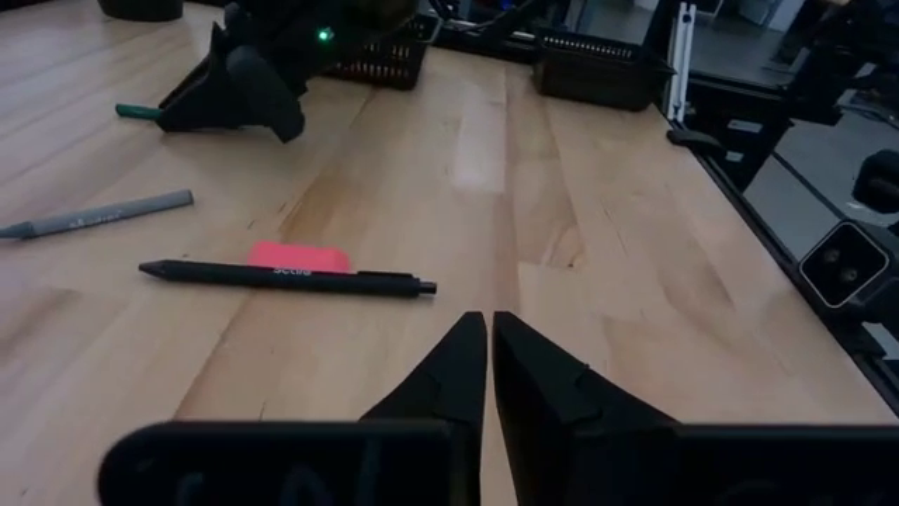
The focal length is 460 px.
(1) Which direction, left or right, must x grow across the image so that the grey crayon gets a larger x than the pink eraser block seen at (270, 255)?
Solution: left
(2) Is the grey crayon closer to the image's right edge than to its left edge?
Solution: no
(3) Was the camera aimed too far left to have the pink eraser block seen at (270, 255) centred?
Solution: no
